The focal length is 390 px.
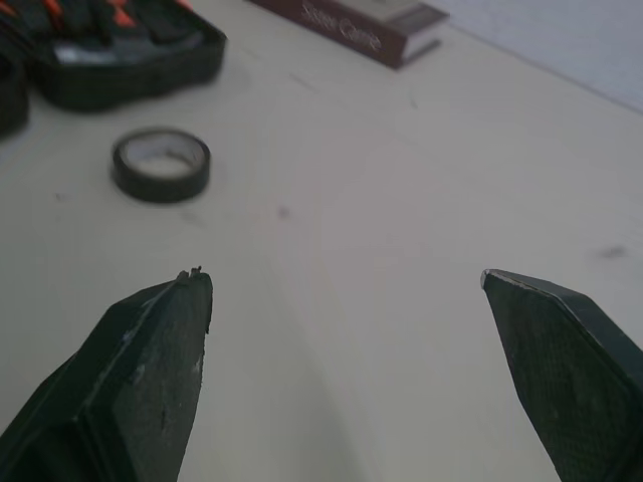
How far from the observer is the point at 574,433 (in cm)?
6.6

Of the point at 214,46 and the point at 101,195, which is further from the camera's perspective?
the point at 214,46

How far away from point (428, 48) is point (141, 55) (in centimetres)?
38.9

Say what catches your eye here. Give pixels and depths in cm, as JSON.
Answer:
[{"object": "tape roll", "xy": [162, 166], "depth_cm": 23.4}]

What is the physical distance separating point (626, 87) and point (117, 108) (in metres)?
0.661

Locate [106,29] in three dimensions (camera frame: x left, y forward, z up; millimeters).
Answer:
(155, 287, 151)

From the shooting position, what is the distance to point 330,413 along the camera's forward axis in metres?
0.152

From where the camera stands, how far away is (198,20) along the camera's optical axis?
334 mm

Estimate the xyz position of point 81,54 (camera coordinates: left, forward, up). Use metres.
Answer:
(0.159, 0.263, 0.121)

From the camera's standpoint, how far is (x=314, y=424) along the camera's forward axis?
0.147 m

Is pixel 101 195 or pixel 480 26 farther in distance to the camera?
pixel 480 26

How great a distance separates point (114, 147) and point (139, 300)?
0.585 ft

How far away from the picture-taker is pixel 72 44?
0.268 m

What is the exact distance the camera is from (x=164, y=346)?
6.8 centimetres

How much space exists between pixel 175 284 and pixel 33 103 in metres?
0.248

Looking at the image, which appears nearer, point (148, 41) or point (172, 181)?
point (172, 181)

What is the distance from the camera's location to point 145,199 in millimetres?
214

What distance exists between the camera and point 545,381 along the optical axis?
7.4 centimetres
